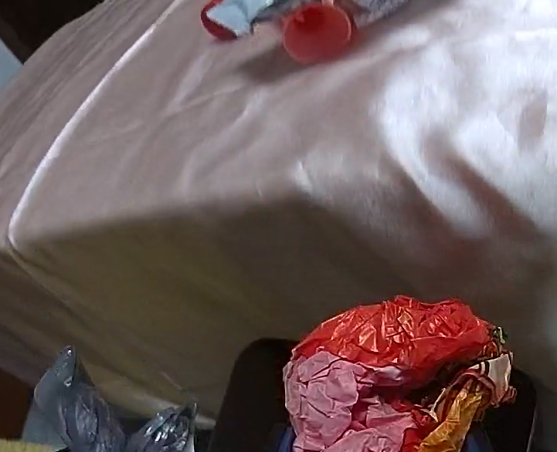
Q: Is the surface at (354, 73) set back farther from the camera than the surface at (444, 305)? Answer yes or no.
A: yes
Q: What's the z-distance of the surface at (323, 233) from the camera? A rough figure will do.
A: approximately 16 centimeters
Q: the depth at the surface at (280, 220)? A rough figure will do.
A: approximately 16 centimeters
